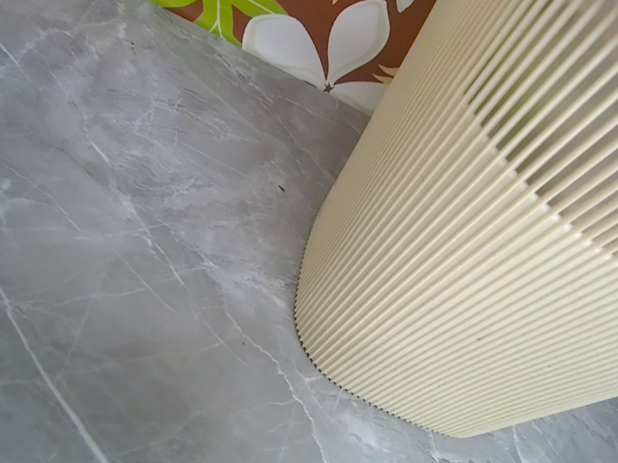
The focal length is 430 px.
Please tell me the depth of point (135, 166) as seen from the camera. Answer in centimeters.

33.7 centimeters.

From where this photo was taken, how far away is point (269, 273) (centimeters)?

33.7 centimeters.

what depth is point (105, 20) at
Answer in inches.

16.4 inches.

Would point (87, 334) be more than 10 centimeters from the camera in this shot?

Yep.

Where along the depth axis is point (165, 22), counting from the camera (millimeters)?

457 millimeters.

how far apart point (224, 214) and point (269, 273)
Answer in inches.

2.3 inches.

